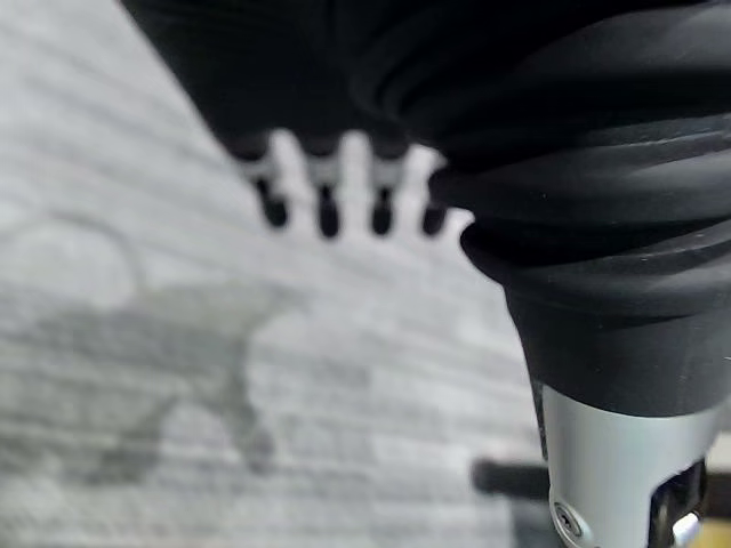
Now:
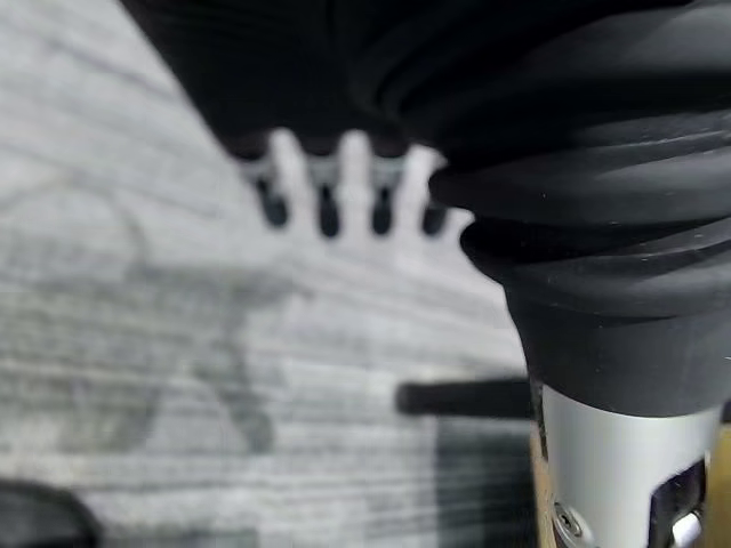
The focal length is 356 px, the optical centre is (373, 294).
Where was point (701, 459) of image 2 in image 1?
on the gripper
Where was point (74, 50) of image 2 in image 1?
[202, 163]
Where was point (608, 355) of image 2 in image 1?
on the gripper
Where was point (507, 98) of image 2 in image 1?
on the gripper
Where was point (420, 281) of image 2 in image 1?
[483, 353]
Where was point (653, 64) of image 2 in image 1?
on the gripper
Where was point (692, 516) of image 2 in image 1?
on the gripper
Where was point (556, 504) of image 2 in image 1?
on the gripper
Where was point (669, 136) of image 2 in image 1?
on the gripper
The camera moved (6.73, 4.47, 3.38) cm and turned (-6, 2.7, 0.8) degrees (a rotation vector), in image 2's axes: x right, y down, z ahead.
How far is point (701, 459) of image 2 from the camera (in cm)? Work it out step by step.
Match in image 1: it moves with the camera, so can't triangulate
Depth: about 9.5 cm
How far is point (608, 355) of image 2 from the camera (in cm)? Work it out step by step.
Match in image 1: it moves with the camera, so can't triangulate
Depth: about 8.4 cm
